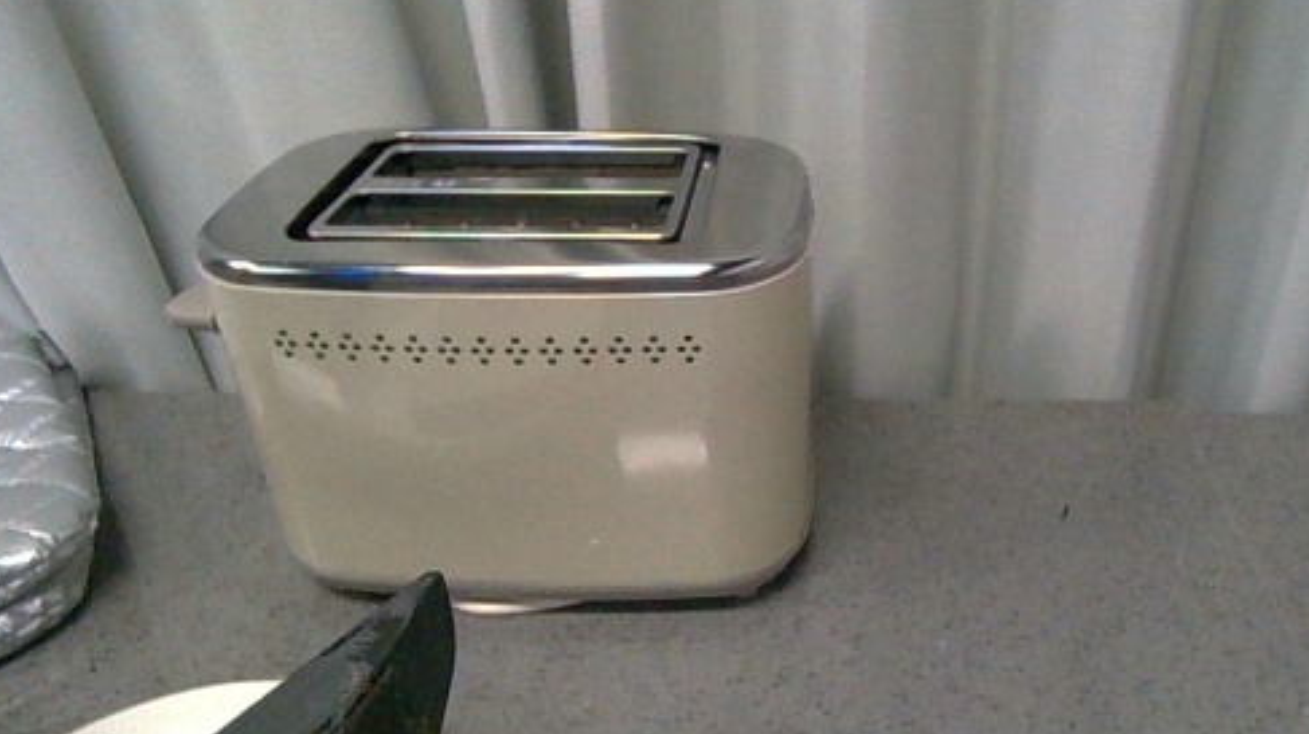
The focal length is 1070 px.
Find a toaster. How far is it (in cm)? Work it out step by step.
Pixel: (522, 350)
Endpoints: (235, 367), (807, 367)
Apparent size = 807 - 235 = 572 px
Real size ≈ 23.3 cm
Depth = focal length · real size / apparent size = 1070 · 23.3 / 572 = 43.6 cm
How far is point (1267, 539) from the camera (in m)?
0.536
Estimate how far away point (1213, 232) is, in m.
0.628
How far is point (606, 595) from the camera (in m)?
0.485
